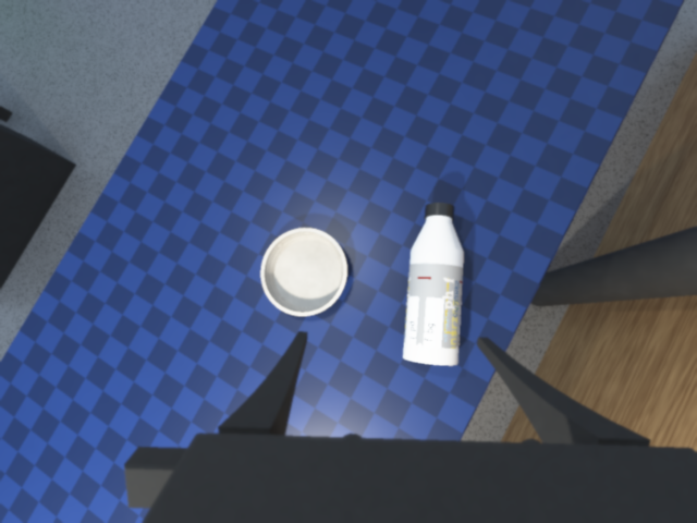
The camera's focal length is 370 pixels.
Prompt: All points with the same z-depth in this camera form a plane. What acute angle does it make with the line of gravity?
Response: 78°

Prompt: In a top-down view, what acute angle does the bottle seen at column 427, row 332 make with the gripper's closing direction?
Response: 86°

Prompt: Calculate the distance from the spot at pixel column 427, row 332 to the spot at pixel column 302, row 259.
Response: 16.4 cm

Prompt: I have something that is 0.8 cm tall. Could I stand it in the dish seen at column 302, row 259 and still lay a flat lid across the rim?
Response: yes

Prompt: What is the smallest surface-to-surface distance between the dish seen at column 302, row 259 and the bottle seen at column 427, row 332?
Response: 6.5 cm

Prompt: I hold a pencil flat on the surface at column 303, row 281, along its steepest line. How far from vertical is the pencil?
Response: 90°

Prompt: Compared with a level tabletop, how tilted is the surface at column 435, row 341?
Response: 3°

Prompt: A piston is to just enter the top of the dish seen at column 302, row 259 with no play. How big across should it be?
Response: 8.9 cm

